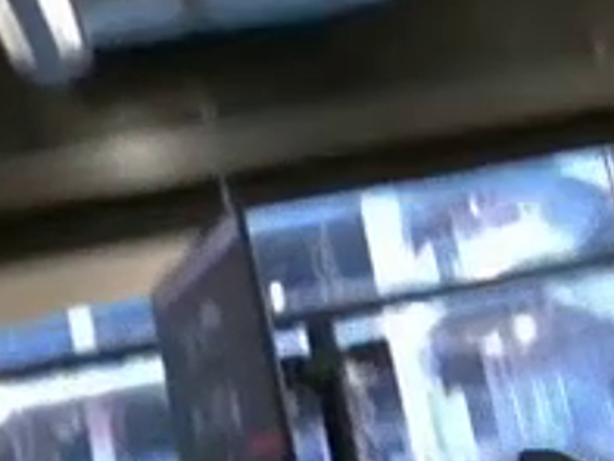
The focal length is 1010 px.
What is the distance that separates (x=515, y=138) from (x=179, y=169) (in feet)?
4.182

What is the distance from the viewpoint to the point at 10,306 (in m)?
3.690

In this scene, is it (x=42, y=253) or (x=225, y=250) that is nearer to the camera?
(x=225, y=250)

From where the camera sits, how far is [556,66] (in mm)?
3879

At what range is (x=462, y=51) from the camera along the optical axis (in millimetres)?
3895

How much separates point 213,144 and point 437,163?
0.848 metres

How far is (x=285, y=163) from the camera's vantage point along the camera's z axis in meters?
3.810

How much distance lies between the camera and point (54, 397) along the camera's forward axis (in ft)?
11.857

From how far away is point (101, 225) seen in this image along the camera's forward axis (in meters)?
3.763

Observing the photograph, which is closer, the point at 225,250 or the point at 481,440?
the point at 225,250

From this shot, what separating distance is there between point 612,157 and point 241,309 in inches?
112.88

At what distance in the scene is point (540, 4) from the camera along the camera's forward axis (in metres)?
3.931

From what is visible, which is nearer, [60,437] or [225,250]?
[225,250]

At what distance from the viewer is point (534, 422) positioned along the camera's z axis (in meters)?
3.657

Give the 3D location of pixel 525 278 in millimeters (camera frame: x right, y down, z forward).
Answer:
(813, 186, 3766)

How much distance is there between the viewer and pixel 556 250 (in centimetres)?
378.9

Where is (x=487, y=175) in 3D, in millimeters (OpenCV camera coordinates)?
(683, -199, 3852)

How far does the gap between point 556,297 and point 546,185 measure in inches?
16.87

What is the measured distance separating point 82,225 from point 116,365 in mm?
544

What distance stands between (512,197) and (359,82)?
722mm

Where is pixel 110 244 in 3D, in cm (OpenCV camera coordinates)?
(-73.0, 5.7, 374.9)
